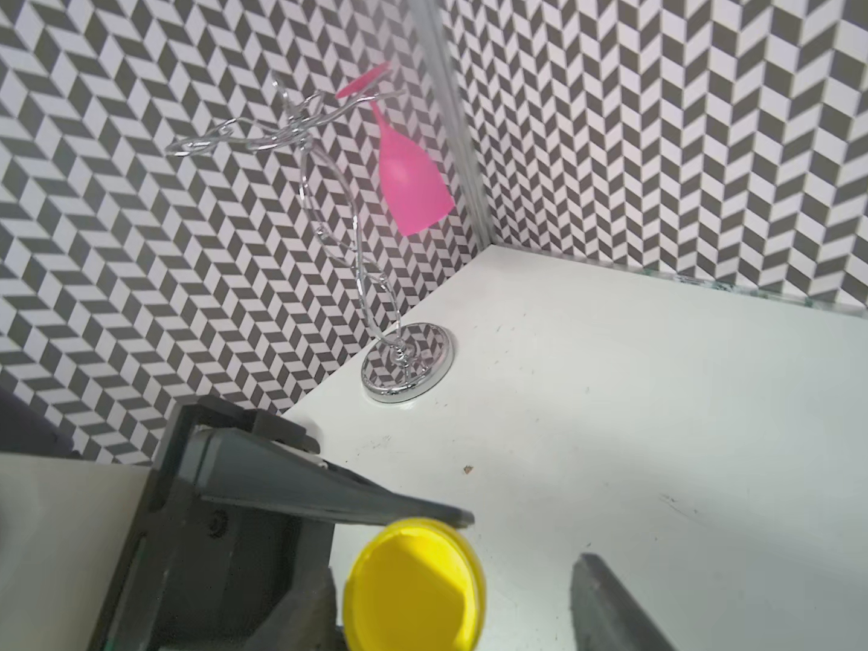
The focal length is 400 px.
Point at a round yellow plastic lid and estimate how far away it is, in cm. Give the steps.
Location: (414, 604)
Edge pixels: (342, 607), (484, 607)
Span in pixels = 484 − 342 = 142 px
Physical span ≈ 3.1 cm
Depth = focal length × physical span / span in pixels = 400 × 3.1 / 142 = 8.7 cm
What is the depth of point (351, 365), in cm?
67.6
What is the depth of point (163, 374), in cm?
58.8
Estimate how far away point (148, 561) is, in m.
0.116
